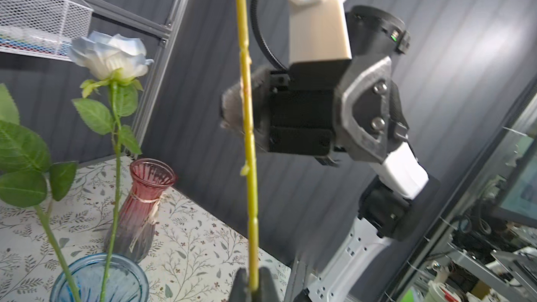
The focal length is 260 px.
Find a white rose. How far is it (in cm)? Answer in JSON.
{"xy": [110, 52], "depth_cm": 30.9}
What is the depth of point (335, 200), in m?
0.816
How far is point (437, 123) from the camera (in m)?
0.703
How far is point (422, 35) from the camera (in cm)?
68.5
